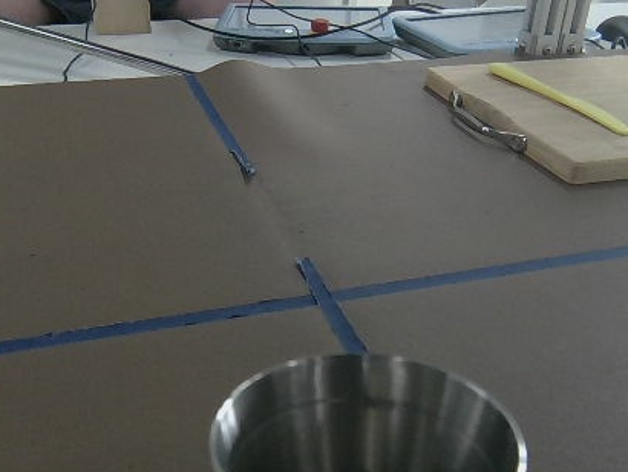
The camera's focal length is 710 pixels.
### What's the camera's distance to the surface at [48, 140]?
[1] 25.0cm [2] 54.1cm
2

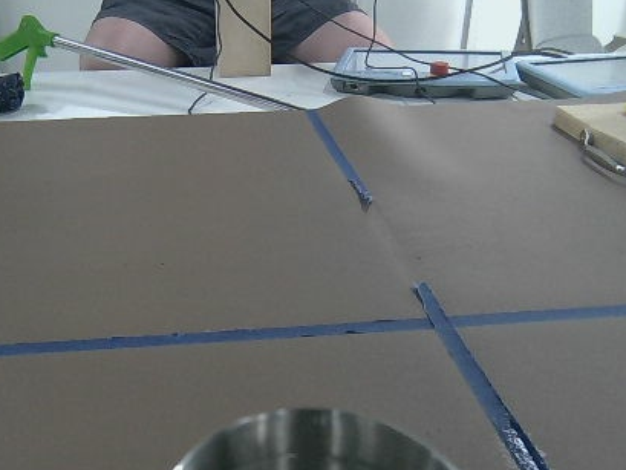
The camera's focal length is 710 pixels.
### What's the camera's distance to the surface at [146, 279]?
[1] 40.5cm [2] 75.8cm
1

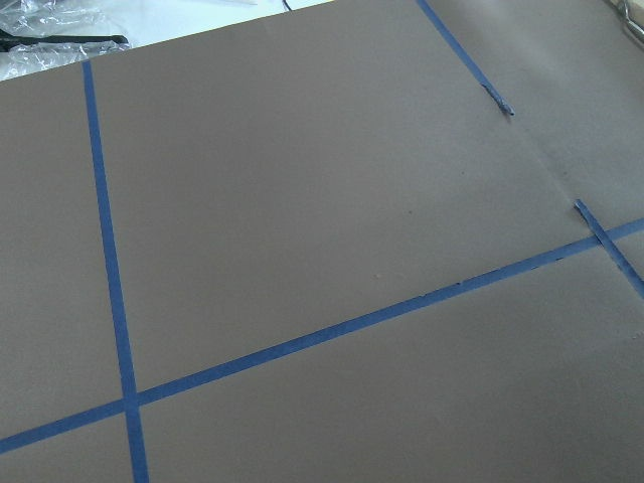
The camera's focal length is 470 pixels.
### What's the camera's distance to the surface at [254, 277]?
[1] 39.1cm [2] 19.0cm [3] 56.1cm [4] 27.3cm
1

